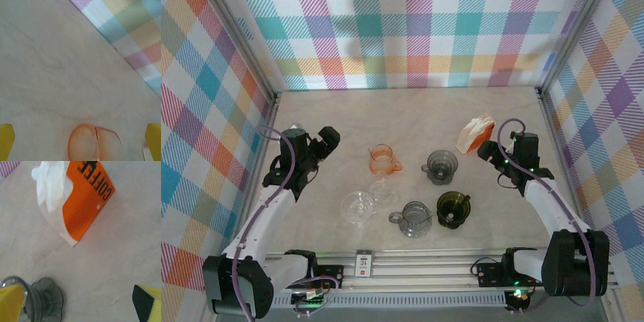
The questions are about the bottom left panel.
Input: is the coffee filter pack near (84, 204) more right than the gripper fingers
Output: yes
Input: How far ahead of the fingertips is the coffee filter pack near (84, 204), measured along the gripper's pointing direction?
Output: 0.135 meters
